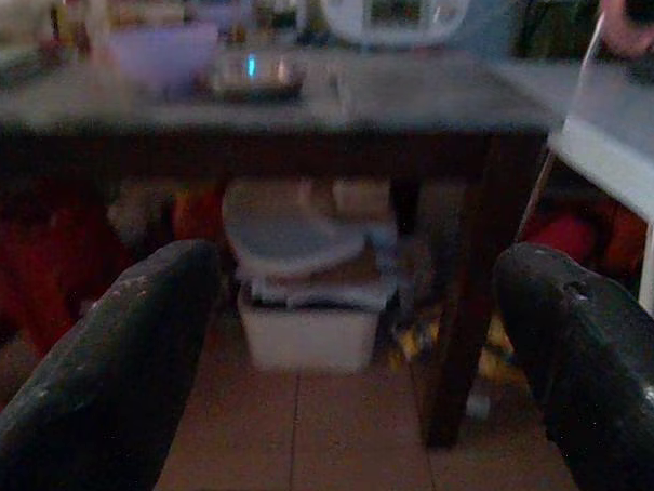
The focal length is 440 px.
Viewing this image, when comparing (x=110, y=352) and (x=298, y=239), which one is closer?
(x=110, y=352)

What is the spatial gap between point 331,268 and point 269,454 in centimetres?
40.1

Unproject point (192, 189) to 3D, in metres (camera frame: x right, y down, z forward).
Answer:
(-0.337, -0.140, 1.105)

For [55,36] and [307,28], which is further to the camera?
[307,28]

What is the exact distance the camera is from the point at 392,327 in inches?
41.02

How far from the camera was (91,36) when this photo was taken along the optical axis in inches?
28.32

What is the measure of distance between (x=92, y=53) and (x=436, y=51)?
1.938 ft

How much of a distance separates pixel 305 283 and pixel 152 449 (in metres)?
0.86

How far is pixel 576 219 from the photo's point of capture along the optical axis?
856 mm

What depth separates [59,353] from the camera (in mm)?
63

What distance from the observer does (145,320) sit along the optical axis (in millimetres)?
68

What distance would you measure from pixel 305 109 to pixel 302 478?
2.322 ft

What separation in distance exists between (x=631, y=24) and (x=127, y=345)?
0.87 meters

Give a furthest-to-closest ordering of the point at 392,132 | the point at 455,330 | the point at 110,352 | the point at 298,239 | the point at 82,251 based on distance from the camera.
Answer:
the point at 298,239
the point at 82,251
the point at 455,330
the point at 392,132
the point at 110,352

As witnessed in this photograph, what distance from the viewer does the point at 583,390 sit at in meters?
0.07

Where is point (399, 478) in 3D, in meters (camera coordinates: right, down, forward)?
(0.141, 0.455, 0.861)

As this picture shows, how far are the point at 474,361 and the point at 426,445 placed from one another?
0.864 ft

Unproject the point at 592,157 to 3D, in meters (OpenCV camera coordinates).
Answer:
(0.268, -0.089, 0.437)

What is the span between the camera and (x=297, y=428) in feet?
3.10

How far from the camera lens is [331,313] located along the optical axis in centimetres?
93.1

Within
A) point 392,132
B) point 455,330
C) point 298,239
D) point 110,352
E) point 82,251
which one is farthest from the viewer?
point 298,239

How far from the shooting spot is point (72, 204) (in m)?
0.84

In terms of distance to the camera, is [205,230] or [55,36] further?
[205,230]
